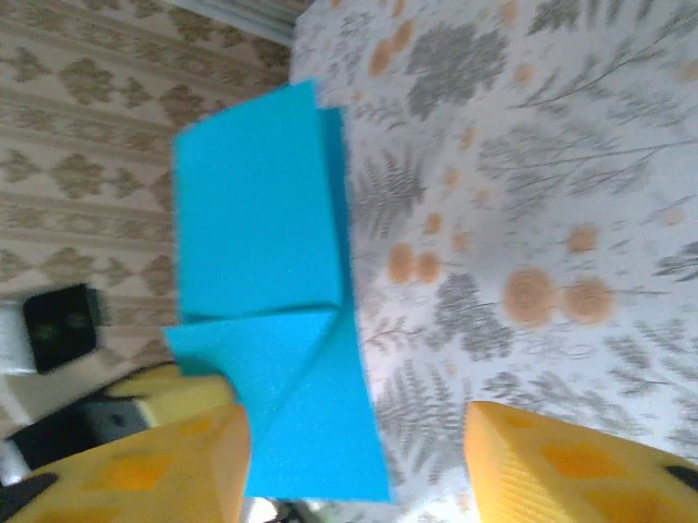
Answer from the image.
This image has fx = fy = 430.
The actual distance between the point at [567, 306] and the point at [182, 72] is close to 27.0 inches.
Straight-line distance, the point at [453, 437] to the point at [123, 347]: 22.3 inches.
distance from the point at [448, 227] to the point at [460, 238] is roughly 0.7 inches
